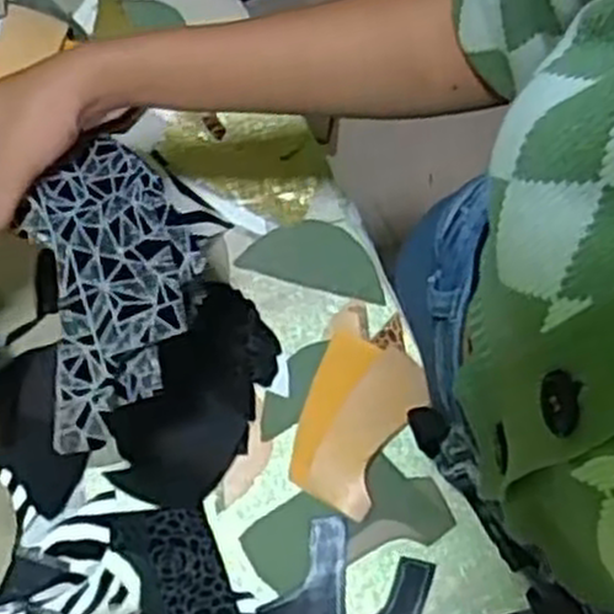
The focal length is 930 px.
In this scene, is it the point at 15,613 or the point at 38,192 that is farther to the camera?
the point at 15,613

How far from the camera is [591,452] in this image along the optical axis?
11.97 inches

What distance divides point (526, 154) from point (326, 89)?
0.198 meters

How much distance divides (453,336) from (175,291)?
5.95 inches

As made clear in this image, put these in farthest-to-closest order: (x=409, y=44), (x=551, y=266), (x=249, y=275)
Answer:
1. (x=249, y=275)
2. (x=409, y=44)
3. (x=551, y=266)

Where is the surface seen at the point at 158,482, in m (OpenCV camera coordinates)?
(-0.103, 0.122, 0.655)

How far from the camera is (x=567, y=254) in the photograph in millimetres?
303

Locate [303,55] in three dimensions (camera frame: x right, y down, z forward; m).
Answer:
(-0.002, -0.130, 0.476)

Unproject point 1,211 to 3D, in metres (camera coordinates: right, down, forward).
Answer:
(-0.159, -0.050, 0.485)

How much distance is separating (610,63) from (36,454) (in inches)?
18.51

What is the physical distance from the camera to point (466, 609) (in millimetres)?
636

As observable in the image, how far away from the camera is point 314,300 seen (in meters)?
0.701

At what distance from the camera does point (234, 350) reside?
0.683m

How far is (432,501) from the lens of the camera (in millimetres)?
658

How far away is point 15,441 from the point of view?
0.625 metres

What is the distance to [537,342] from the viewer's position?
1.078 ft

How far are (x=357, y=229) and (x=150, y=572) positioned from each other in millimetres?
288

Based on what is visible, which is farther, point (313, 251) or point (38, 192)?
point (313, 251)

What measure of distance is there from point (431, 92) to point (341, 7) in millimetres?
64

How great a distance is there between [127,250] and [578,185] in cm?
27.9

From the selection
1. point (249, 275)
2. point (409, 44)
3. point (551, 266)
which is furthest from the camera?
point (249, 275)

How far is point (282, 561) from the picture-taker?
0.647 metres
